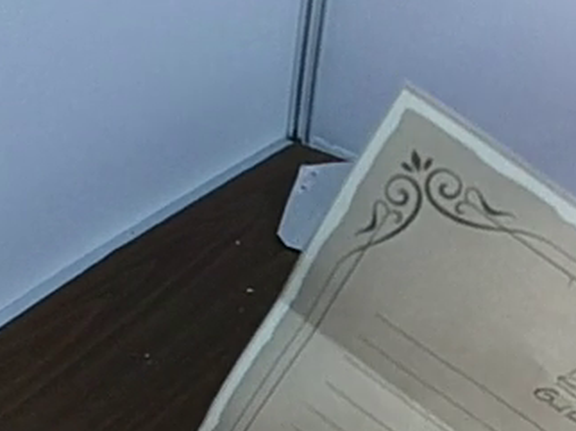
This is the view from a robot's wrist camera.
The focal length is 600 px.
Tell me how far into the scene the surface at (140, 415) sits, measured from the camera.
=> Around 47.9 centimetres.
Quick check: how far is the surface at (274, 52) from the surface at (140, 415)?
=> Around 55.9 centimetres.
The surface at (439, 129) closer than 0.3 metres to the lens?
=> Yes.
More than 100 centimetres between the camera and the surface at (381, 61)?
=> No.
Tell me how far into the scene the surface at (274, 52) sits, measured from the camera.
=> Around 85.6 centimetres.
